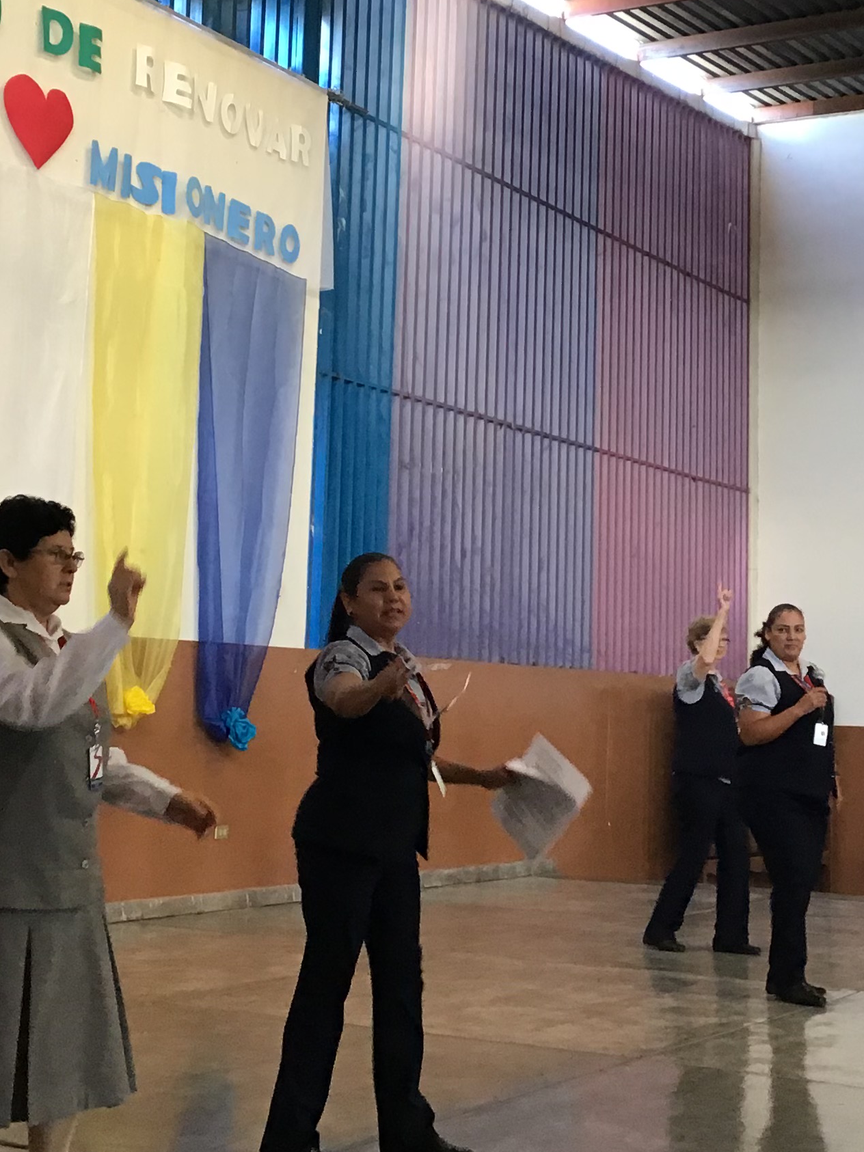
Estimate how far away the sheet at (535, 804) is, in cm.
513.0
